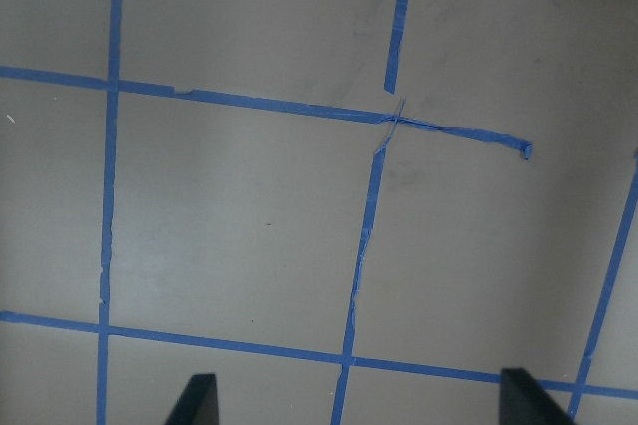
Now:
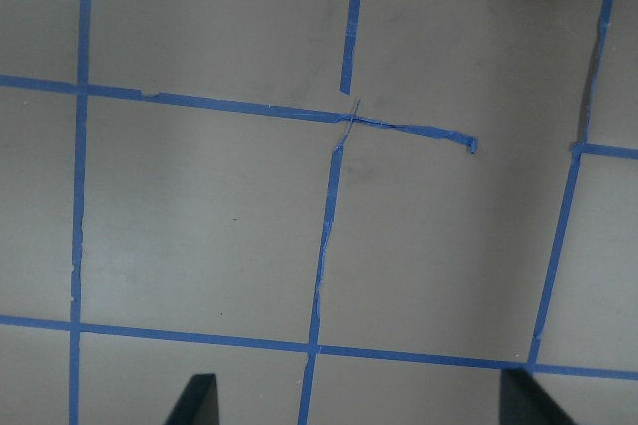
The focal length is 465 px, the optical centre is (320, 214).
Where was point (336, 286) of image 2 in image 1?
[373, 296]
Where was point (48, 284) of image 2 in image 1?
[77, 285]
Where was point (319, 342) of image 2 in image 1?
[353, 354]
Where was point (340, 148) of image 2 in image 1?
[382, 151]
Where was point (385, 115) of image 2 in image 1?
[432, 116]
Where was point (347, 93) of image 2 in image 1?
[392, 92]
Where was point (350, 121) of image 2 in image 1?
[394, 122]
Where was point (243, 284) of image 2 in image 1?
[276, 291]
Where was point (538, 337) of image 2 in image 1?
[589, 356]
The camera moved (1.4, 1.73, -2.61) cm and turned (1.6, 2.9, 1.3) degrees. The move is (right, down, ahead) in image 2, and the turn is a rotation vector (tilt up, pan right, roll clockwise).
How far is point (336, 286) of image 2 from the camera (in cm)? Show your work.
Same point in image 1: (373, 296)
Lens distortion: small
Corrected for the turn = (373, 296) rotated by (-1.6, -2.9, -1.3) degrees = (351, 308)
Parallax in y = 308 − 286 = 22 px
Pixels from centre = 308 − 214 = 94 px
Depth = (focal length × move down − pixels from centre × move ahead) ÷ parallax = (465 × 1.73 − 94 × (-2.61)) ÷ 22 = (804.45 − (-245.34)) ÷ 22 = 1049.79 ÷ 22 = 47.7 cm
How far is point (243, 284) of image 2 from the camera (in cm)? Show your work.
Same point in image 1: (276, 291)
Lens distortion: small
Corrected for the turn = (276, 291) rotated by (-1.6, -2.9, -1.3) degrees = (254, 306)
Parallax in y = 306 − 284 = 22 px
Pixels from centre = 306 − 214 = 92 px
Depth = (focal length × move down − pixels from centre × move ahead) ÷ parallax = (465 × 1.73 − 92 × (-2.61)) ÷ 22 = (804.45 − (-240.12)) ÷ 22 = 1044.57 ÷ 22 = 47.5 cm
